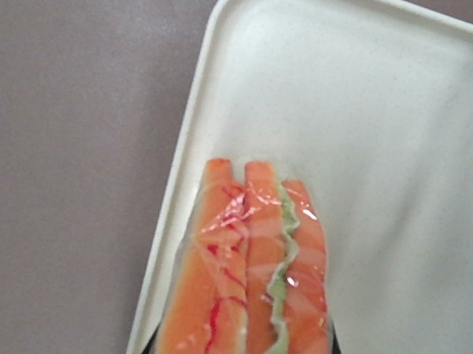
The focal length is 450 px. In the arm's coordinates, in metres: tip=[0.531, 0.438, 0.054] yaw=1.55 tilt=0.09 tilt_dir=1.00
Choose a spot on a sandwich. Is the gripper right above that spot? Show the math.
Sandwich: at (248, 306)
Going straight down, the gripper lands at: (250, 331)
Error right in the image ~ 0.001 m
Error up in the image ~ 0.021 m
Image right, in the arm's axes = (cos(yaw), sin(yaw)) = (cos(1.55), sin(1.55)) = (0.021, 1.000)
Image up, in the arm's axes = (-sin(yaw), cos(yaw)) = (-1.000, 0.021)
Move = error right * image right + error up * image up = 0.001 * (0.021, 1.000) + 0.021 * (-1.000, 0.021) = (-0.021, 0.001) m
New position = tip + move = (0.531, 0.438) + (-0.021, 0.001) = (0.510, 0.439) m
Length of the move = sqrt((-0.021)**2 + 0.001**2) = 0.021 m
Lined up (within 0.02 m)? 0.021 >= 0.02, so no
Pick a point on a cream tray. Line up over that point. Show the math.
Cream tray: at (436, 178)
Going straight down, the gripper lands at: (250, 331)
Error right in the image ~ 0.091 m
Error up in the image ~ 0.040 m
Image right, in the arm's axes = (cos(yaw), sin(yaw)) = (cos(1.55), sin(1.55)) = (0.021, 1.000)
Image up, in the arm's axes = (-sin(yaw), cos(yaw)) = (-1.000, 0.021)
Move = error right * image right + error up * image up = 0.091 * (0.021, 1.000) + 0.040 * (-1.000, 0.021) = (-0.038, 0.092) m
New position = tip + move = (0.531, 0.438) + (-0.038, 0.092) = (0.493, 0.530) m
Length of the move = sqrt((-0.038)**2 + 0.092**2) = 0.100 m
Lined up before moving (within 0.02 m)? 0.100 >= 0.02, so no
